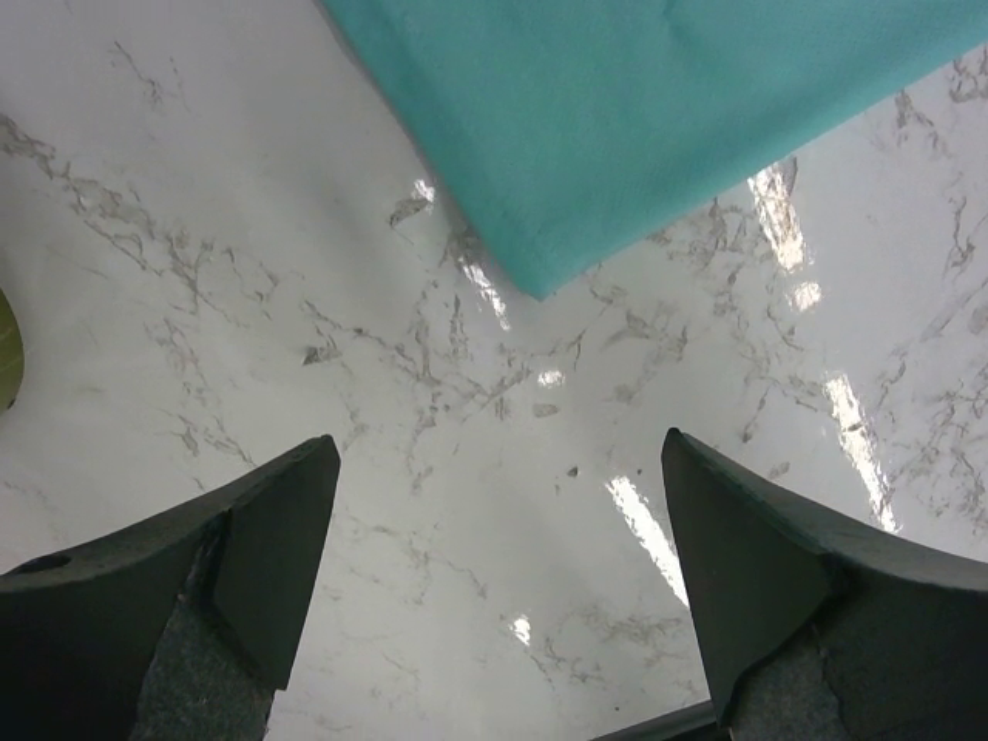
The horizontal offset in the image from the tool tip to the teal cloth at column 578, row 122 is 2.5 centimetres to the right.
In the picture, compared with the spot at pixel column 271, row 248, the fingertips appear lower.
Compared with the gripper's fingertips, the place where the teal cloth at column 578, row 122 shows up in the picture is higher.
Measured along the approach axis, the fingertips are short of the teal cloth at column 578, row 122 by 9.4 centimetres.
